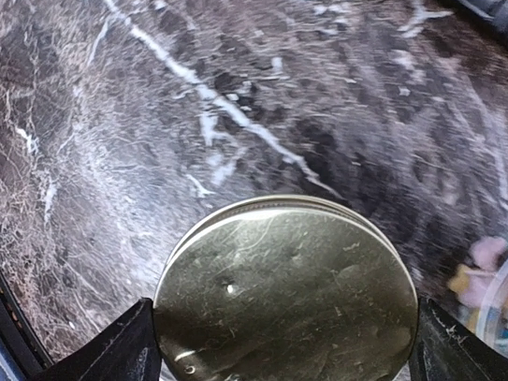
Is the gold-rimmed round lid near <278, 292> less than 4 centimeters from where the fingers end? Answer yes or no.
Yes.
